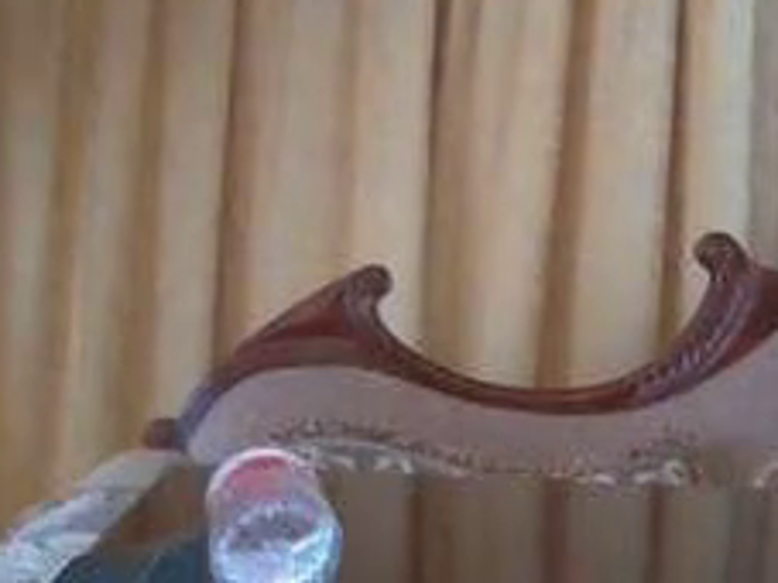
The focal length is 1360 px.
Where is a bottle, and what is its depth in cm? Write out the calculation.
Position in the image: (269, 519)
Endpoints: (207, 534), (341, 534)
Span in pixels = 341 − 207 = 134 px
Actual span ≈ 6.4 cm
Depth = focal length × actual span ÷ span in pixels = 1360 × 6.4 ÷ 134 = 65.0 cm
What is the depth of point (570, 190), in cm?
271.6
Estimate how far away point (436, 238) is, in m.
2.705
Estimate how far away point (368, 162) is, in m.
2.688
